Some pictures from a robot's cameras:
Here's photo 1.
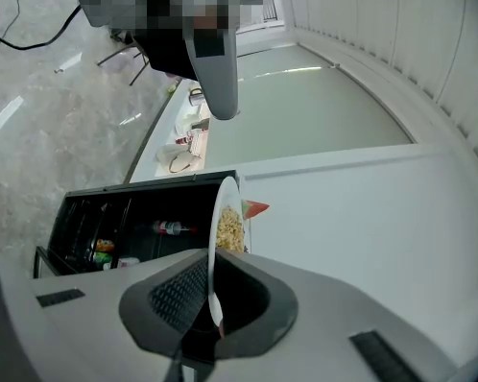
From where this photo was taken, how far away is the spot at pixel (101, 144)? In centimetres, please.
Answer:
Roughly 75.2 cm.
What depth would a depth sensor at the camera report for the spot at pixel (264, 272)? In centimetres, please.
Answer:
I'd say 7.6 cm.
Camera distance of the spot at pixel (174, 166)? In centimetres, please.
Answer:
About 100.7 cm.
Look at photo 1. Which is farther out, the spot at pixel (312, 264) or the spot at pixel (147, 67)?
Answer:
Looks like the spot at pixel (147, 67).
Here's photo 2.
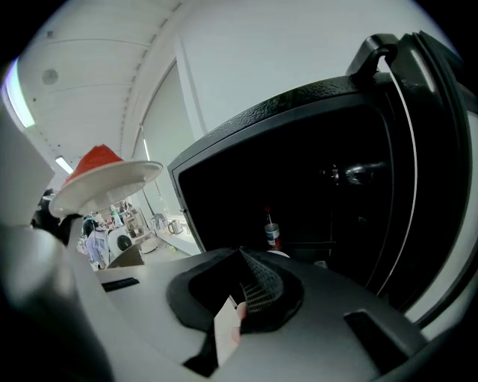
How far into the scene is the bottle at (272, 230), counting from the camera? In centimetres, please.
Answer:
Depth: 42.5 cm.
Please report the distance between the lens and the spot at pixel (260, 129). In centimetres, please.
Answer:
Its depth is about 10.8 cm.
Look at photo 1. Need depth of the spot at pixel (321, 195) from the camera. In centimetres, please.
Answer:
Somewhere near 65.9 cm.
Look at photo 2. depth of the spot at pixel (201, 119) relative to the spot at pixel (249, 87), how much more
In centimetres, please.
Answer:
20.7 cm.
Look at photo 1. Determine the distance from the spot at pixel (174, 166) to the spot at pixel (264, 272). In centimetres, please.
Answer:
I get 108.0 cm.
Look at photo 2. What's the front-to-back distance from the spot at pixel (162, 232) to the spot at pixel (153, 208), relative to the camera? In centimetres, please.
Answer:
About 31.2 cm further away.
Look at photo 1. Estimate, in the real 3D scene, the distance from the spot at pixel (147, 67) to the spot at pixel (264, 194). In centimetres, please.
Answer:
That's roughly 197.9 cm.
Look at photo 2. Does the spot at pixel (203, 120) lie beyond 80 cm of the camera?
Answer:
No
